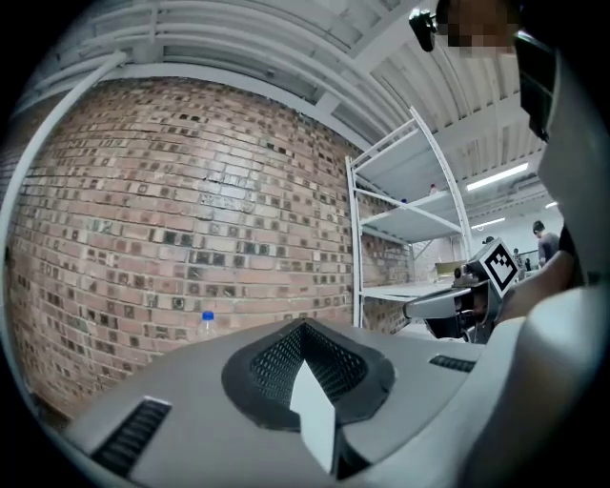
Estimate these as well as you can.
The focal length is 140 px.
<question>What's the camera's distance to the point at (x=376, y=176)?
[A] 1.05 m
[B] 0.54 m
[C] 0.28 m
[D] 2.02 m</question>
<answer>A</answer>
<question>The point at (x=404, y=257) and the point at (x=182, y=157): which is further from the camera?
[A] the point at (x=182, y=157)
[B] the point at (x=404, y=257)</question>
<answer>B</answer>
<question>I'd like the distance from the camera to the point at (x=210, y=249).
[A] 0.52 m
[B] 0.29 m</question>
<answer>A</answer>
